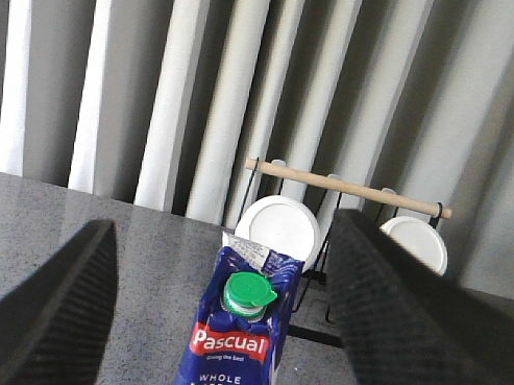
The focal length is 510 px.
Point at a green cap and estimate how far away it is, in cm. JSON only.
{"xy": [247, 291], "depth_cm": 34.4}
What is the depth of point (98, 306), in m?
0.099
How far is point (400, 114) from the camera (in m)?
0.761
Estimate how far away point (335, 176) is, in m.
0.778
